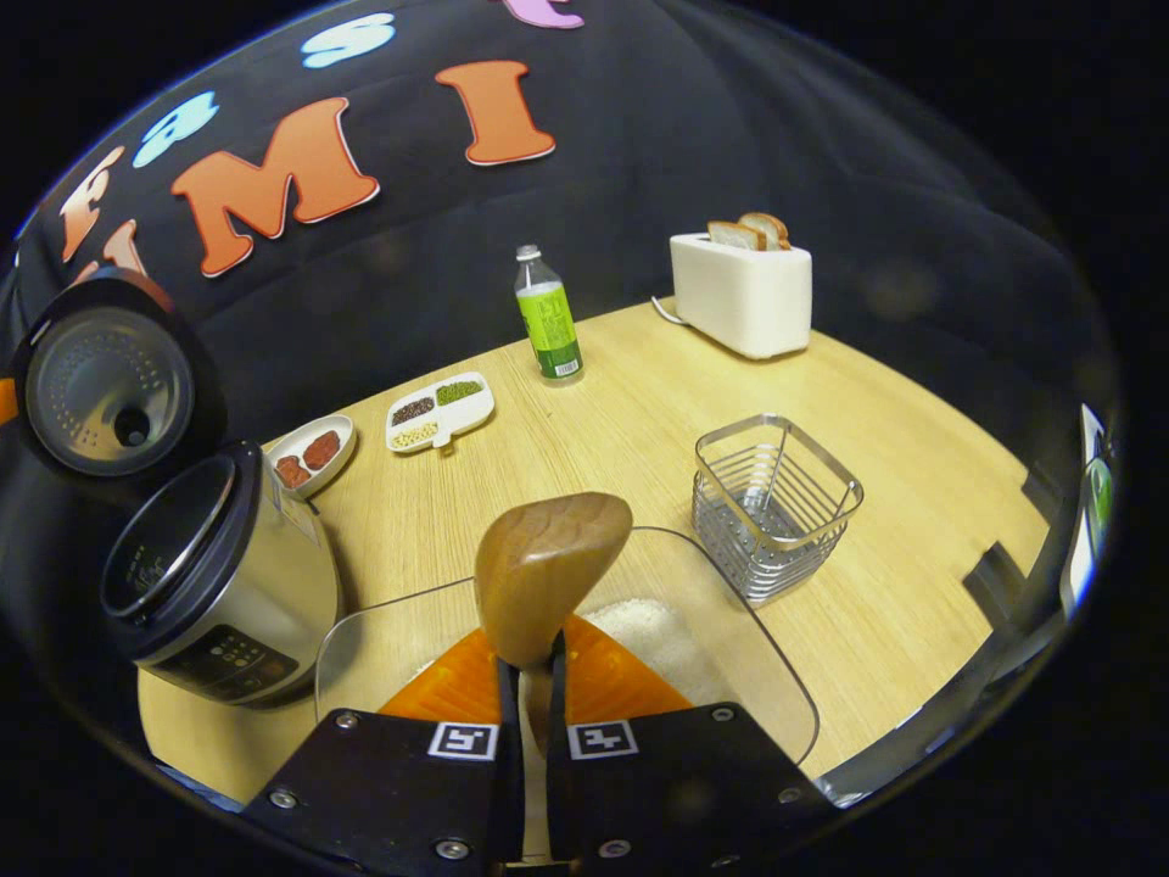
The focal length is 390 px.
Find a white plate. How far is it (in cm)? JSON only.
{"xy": [458, 415], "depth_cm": 50.2}
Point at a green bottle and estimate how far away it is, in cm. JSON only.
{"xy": [540, 288], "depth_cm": 42.8}
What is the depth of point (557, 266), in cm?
64.9
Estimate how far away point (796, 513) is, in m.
0.252
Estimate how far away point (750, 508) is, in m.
0.274
